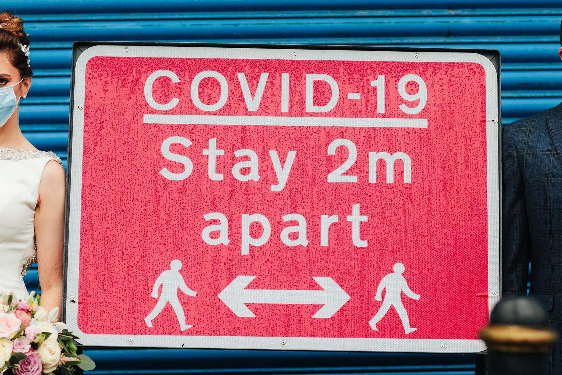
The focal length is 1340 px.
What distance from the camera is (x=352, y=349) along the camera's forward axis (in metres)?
4.87

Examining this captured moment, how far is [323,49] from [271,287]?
37.8 inches

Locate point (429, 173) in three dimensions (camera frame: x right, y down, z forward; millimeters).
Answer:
(556, -53, 5010)

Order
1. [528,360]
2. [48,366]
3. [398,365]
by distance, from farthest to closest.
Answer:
1. [398,365]
2. [48,366]
3. [528,360]

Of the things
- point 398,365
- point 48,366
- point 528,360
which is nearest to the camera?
point 528,360

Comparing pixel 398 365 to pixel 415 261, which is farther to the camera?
pixel 398 365

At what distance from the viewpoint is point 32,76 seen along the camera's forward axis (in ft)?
24.2

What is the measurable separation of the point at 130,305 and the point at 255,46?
3.64 feet

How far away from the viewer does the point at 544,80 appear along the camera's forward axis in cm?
745

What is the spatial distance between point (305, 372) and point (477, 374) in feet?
7.28

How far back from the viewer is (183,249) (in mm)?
4976

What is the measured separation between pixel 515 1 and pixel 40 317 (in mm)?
3911

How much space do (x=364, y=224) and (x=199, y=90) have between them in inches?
32.4

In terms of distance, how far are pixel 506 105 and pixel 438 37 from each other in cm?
54

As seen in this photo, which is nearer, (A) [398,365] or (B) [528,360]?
(B) [528,360]

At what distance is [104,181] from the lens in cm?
502

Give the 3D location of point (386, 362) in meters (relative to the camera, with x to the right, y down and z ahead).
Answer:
(0.57, 0.95, 7.25)

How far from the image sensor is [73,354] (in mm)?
4627

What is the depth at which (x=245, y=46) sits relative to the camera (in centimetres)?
518

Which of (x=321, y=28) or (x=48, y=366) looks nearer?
(x=48, y=366)

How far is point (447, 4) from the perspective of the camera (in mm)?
7468

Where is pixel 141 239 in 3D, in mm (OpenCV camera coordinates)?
(-518, 195, 4985)

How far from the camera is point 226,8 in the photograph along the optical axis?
24.5ft
